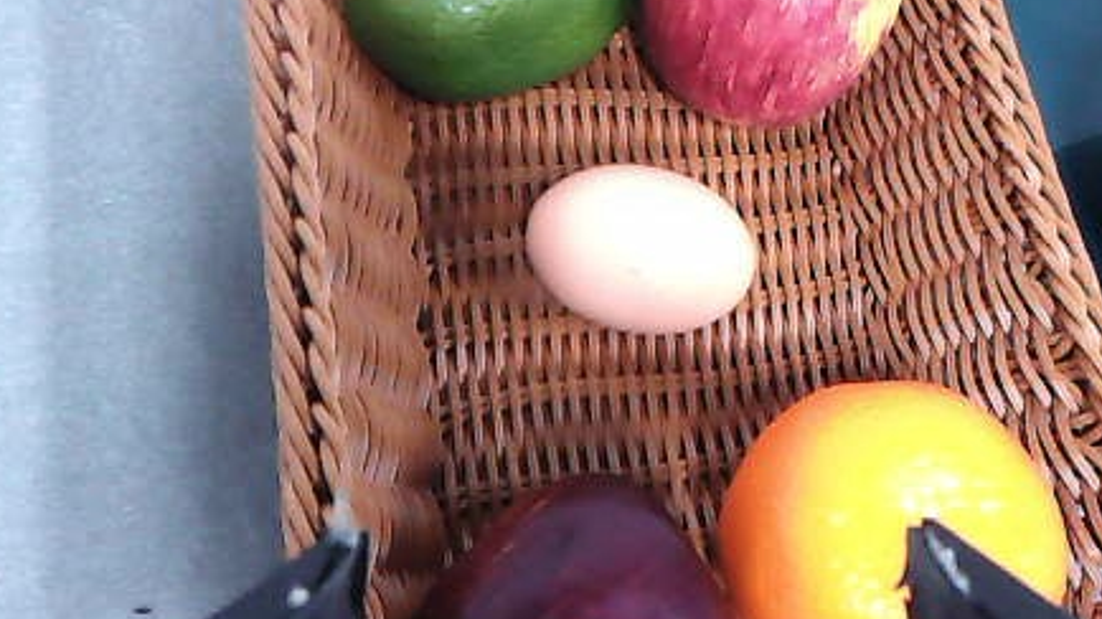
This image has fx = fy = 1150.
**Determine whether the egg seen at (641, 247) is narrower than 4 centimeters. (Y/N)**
N

